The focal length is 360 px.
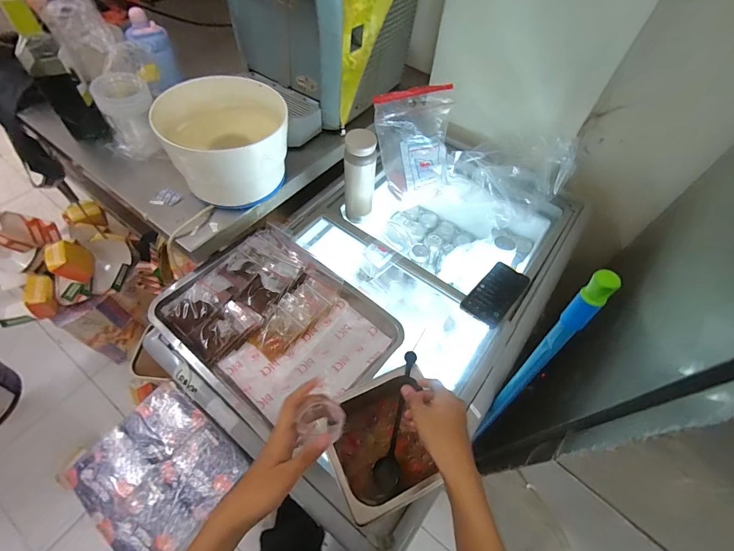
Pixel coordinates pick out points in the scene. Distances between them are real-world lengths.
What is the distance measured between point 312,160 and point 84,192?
0.92 m

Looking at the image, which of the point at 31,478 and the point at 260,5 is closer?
the point at 260,5

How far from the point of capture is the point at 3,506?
136.3 centimetres

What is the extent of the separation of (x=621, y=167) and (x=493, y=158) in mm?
441

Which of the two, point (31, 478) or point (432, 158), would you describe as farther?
point (31, 478)

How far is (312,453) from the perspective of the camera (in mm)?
354

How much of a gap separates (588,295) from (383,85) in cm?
79.3

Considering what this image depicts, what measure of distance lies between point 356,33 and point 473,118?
376 millimetres

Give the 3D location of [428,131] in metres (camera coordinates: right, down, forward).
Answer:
(0.143, -0.331, 0.819)

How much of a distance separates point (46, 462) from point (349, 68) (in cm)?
181.8

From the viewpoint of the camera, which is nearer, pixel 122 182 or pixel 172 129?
pixel 172 129

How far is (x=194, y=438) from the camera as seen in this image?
0.95m

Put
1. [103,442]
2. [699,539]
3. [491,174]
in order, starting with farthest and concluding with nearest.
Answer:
[103,442] → [491,174] → [699,539]

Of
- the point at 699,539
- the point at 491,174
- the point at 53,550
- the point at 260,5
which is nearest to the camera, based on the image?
the point at 699,539

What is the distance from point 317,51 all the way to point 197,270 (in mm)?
497

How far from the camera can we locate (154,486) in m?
0.90

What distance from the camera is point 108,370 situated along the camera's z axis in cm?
149.6

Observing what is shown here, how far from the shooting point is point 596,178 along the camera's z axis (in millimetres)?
1085

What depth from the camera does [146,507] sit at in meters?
0.88

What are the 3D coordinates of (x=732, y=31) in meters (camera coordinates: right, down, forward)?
(0.831, -0.556, 0.809)

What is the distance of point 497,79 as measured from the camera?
86.6 centimetres

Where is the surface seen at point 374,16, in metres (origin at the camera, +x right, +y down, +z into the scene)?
(0.016, -0.527, 0.723)

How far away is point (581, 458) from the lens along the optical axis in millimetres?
422
